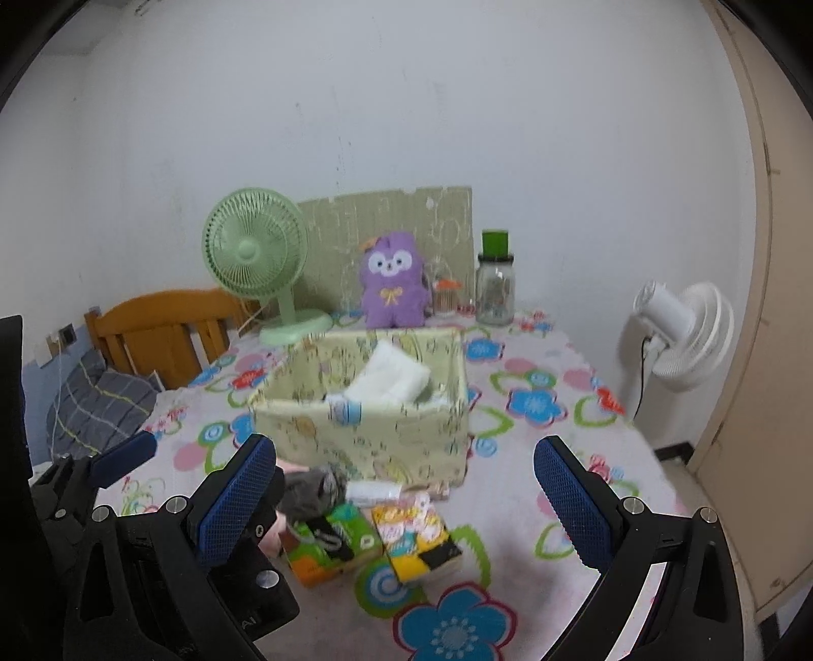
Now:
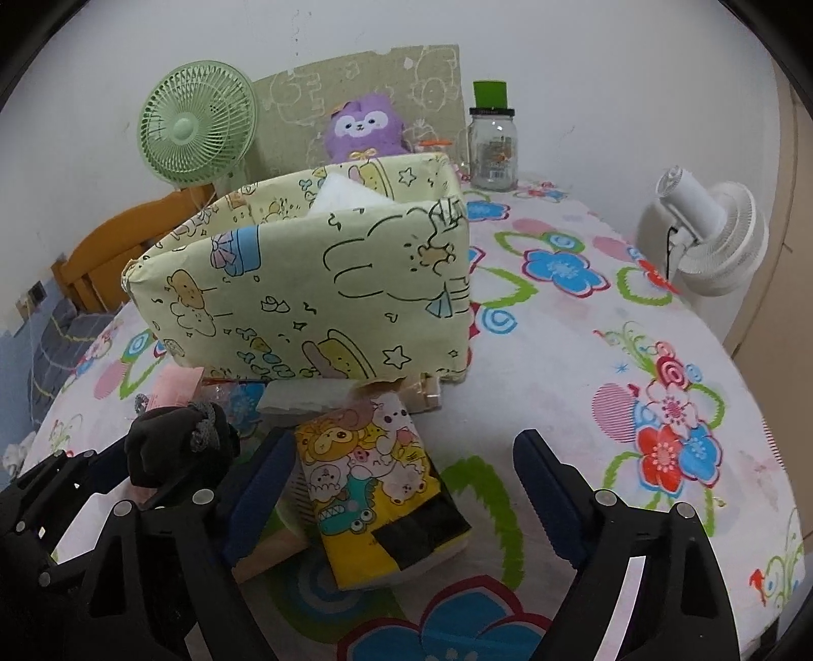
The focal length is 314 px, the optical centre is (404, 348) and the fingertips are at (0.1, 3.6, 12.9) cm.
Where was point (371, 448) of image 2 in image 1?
[414, 518]
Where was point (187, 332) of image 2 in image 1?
[294, 446]
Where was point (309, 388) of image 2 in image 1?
[377, 487]
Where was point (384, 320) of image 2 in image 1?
[422, 454]
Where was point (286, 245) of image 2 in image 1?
[377, 418]
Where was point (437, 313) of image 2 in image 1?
[449, 452]
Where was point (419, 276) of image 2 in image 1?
[442, 436]
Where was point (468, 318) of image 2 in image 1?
[467, 446]
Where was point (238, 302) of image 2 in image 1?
[339, 438]
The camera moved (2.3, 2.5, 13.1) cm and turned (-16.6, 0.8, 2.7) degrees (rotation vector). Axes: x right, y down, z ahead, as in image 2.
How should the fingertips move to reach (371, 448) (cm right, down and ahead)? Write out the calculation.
In image 1: (414, 518)
Lens distortion: too large to triangulate
Depth ≈ 11.8 cm
Right of the camera ≈ -1.3 cm
Down from the camera ≈ 3.9 cm
Offset = (right, down, depth) - fingertips = (-1.3, 3.9, 11.8) - (0.1, 3.6, 12.9) = (-1.4, 0.3, -1.1) cm
Between the fingers? yes
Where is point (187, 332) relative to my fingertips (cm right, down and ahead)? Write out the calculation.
In image 1: (294, 446)
Lens distortion: too large to triangulate
Depth ≈ 14.9 cm
Right of the camera ≈ -12.5 cm
Down from the camera ≈ -0.9 cm
Offset = (right, down, depth) - fingertips = (-12.5, -0.9, 14.9) - (0.1, 3.6, 12.9) = (-12.6, -4.5, 2.0) cm
Between the fingers? no
